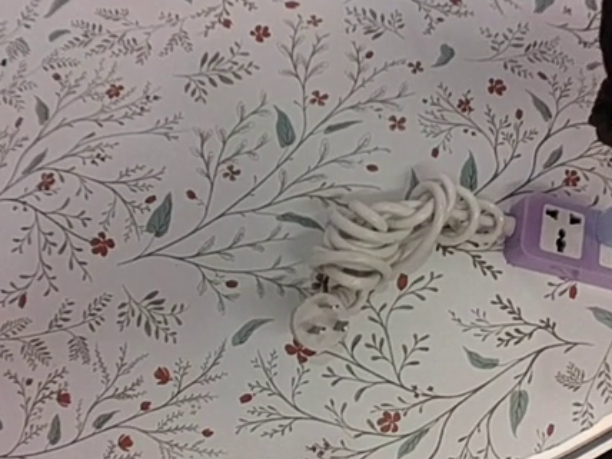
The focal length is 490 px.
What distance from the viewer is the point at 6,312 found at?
32.8 centimetres

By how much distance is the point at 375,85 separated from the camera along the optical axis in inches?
14.39

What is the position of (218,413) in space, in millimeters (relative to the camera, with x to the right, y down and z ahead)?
(-61, 123, 309)

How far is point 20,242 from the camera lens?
341 millimetres

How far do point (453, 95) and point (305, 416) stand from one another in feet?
0.870

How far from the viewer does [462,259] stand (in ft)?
1.087

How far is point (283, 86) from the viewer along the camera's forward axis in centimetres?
36.6

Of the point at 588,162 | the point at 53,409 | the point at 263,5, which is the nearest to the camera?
the point at 53,409

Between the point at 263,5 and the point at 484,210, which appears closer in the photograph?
the point at 484,210

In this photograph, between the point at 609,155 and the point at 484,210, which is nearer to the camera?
the point at 484,210

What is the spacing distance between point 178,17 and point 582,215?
0.361 m

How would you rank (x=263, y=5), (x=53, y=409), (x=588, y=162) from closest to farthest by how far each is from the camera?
1. (x=53, y=409)
2. (x=588, y=162)
3. (x=263, y=5)

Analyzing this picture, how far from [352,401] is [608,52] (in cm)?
25.7

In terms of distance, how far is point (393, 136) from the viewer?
0.355 meters

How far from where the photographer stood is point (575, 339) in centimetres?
31.5

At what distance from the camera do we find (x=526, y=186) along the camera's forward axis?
0.344 m

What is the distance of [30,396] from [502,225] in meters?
0.367

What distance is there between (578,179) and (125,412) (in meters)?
0.385

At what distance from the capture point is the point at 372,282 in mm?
320

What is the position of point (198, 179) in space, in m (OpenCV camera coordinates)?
(-0.079, -0.036, 0.349)

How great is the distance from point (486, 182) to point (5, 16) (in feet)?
1.564

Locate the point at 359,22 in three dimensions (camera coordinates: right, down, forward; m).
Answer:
(0.042, -0.173, 0.381)

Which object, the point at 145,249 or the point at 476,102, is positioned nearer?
the point at 145,249
